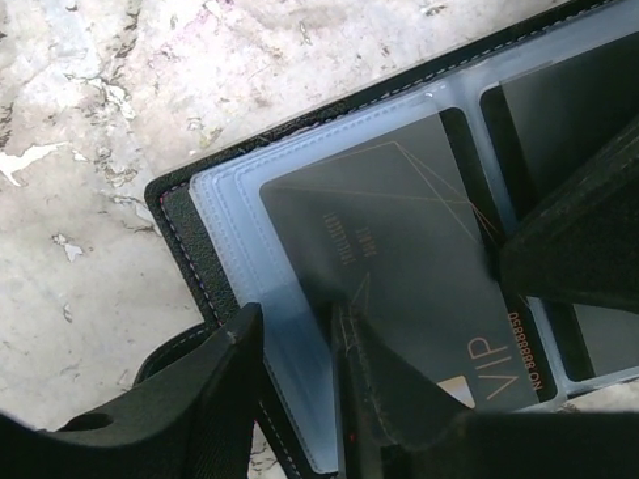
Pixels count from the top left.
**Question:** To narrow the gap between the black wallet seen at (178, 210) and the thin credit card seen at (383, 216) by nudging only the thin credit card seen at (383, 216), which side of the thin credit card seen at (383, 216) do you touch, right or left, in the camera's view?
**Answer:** right

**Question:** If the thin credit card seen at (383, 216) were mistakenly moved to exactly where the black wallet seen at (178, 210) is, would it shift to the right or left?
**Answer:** left

